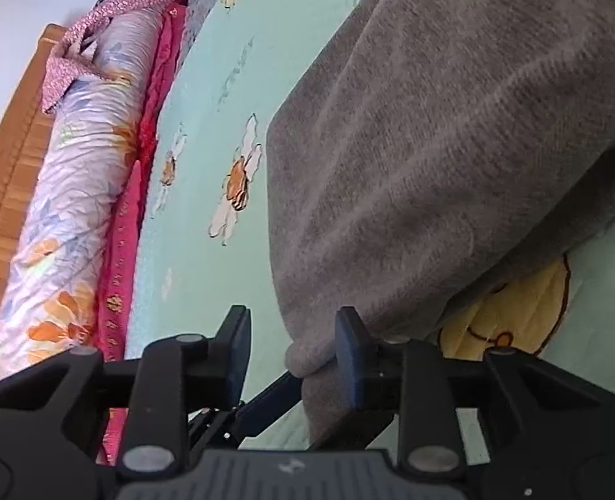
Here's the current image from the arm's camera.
[request] How far is the surface at (x=159, y=103) from where the picture was taken?
[reply] Around 48 inches
[request] How far does the camera sit from the surface at (x=38, y=88)?
[reply] Around 60 inches
[request] The surface at (x=388, y=358) and the surface at (x=481, y=222): which of them is farther from the lens?
[reply] The surface at (x=481, y=222)
